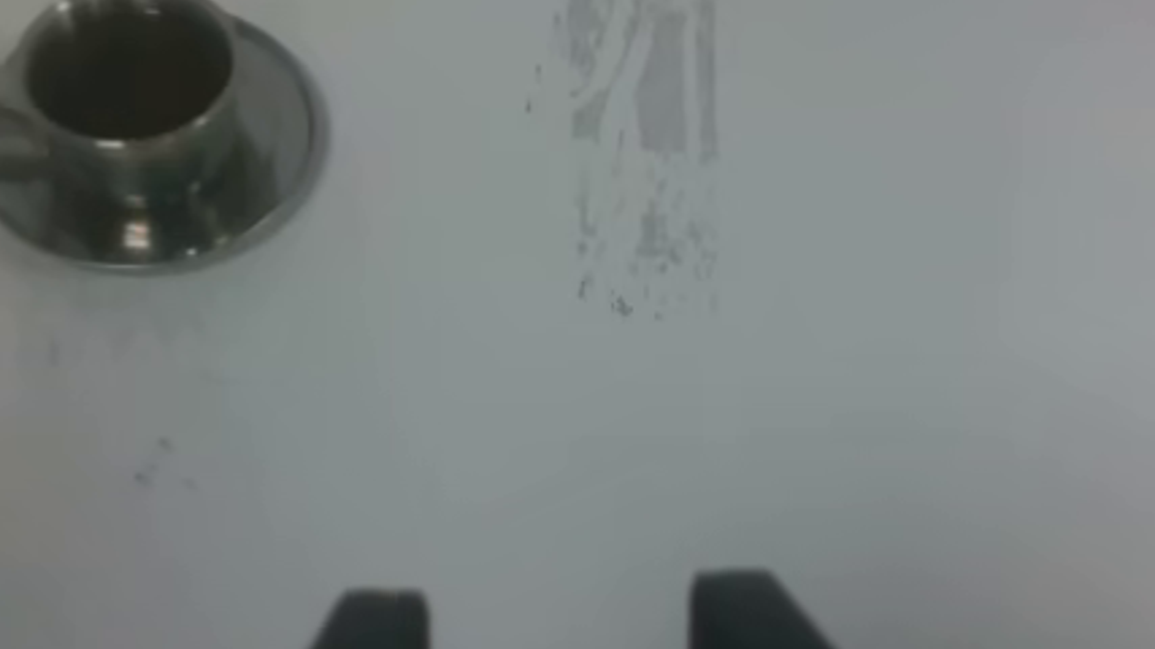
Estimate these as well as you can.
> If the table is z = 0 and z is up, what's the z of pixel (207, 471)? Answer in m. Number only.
0.000
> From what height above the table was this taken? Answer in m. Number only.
0.358
